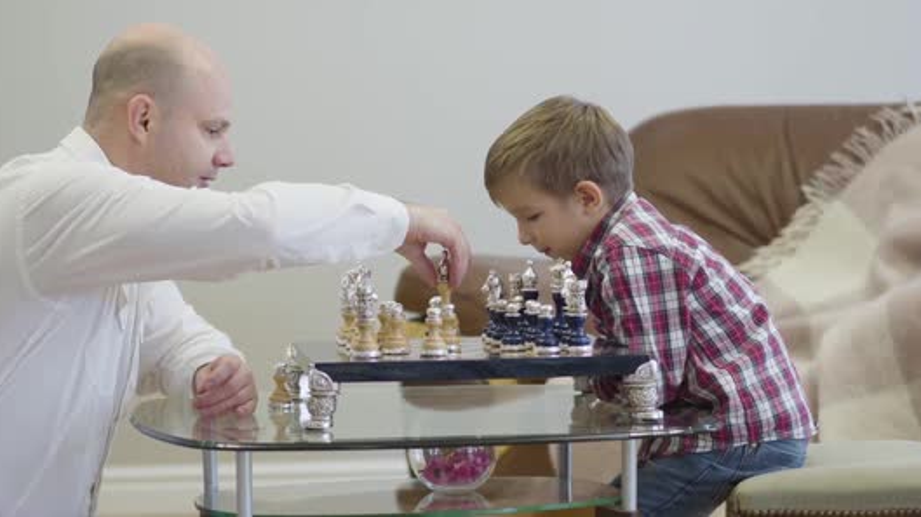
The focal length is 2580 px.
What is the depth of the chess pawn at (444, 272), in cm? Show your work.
Edges: (443, 248), (448, 304)
Physical span ≈ 7.2 cm
Span in the image = √((448 − 443)² + (304 − 248)²) = 56 px
Depth = focal length × physical span ÷ span in the image = 2580 × 7.2 ÷ 56 = 331.7 cm
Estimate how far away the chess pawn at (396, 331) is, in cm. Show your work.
Edges: (394, 301), (394, 355)
Physical span ≈ 6.7 cm
Span in the image = 355 − 301 = 54 px
Depth = focal length × physical span ÷ span in the image = 2580 × 6.7 ÷ 54 = 320.1 cm
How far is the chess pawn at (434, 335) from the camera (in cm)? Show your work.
Edges: (435, 307), (434, 357)
Physical span ≈ 6.2 cm
Span in the image = √((435 − 434)² + (357 − 307)²) = 50 px
Depth = focal length × physical span ÷ span in the image = 2580 × 6.2 ÷ 50 = 319.9 cm
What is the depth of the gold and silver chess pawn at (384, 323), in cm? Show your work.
Edges: (384, 301), (384, 351)
Physical span ≈ 6.2 cm
Span in the image = 351 − 301 = 50 px
Depth = focal length × physical span ÷ span in the image = 2580 × 6.2 ÷ 50 = 319.9 cm
